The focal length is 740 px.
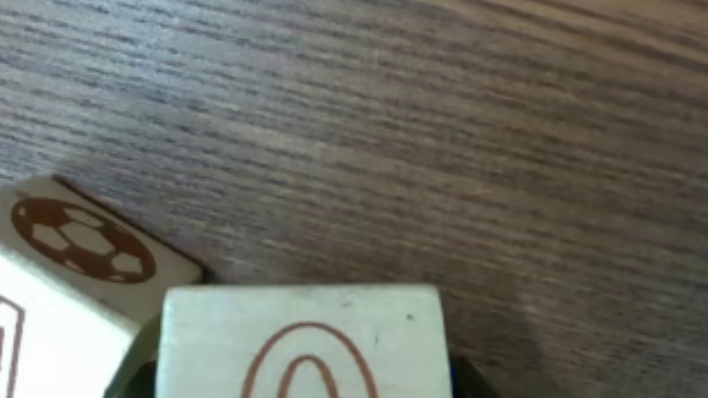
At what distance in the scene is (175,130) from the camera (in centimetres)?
11.5

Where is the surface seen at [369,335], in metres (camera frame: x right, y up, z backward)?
(0.002, -0.015, -0.084)

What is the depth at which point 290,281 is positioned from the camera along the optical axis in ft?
0.384

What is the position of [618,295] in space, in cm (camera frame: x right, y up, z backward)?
(3.9, -1.4, -11.3)

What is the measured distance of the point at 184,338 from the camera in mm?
83

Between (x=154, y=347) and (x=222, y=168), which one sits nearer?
(x=154, y=347)

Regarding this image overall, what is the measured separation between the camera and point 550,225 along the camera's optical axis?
0.368 feet

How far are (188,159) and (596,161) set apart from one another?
2.44 inches

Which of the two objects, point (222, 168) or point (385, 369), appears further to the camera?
point (222, 168)

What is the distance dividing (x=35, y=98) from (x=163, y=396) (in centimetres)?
6.0

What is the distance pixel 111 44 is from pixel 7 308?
0.045 metres

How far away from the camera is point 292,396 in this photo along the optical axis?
82 millimetres

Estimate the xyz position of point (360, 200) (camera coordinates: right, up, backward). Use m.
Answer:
(0.001, 0.000, -0.114)

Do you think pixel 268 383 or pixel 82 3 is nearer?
pixel 268 383

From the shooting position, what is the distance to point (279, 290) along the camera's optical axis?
85 millimetres

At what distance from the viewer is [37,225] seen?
0.099 meters

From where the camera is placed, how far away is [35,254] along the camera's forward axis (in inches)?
3.62

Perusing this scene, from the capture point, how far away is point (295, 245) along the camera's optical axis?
0.380ft

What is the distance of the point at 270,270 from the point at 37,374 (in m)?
0.039
